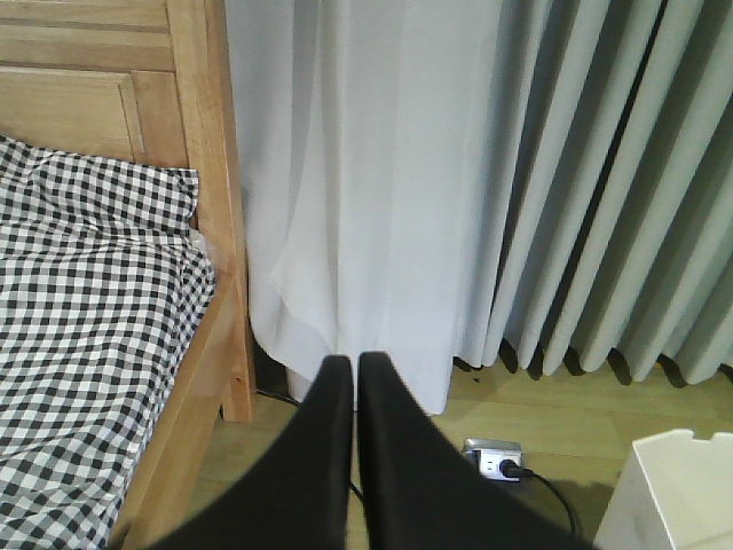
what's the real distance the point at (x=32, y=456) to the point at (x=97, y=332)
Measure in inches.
Approximately 7.0 inches.
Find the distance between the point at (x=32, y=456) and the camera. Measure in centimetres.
I'd say 53.8 centimetres.
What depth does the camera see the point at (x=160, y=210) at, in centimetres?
It's about 87.7 centimetres away.
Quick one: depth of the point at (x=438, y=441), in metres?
It's 0.083 metres away.
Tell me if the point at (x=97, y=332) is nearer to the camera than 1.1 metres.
Yes
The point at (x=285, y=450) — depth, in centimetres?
I'd estimate 8.1 centimetres.
